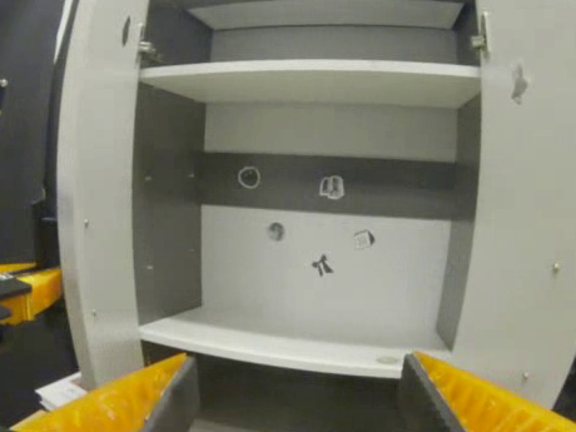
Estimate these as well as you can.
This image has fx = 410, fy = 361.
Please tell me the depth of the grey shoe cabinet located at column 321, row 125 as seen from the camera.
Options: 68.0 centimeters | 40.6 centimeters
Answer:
68.0 centimeters
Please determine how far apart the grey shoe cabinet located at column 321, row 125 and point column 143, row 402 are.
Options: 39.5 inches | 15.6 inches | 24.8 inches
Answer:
24.8 inches
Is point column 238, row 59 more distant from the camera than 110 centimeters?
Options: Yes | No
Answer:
No
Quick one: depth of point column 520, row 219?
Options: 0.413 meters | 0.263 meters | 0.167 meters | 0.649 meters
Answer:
0.263 meters
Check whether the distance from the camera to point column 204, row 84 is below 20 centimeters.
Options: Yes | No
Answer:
No
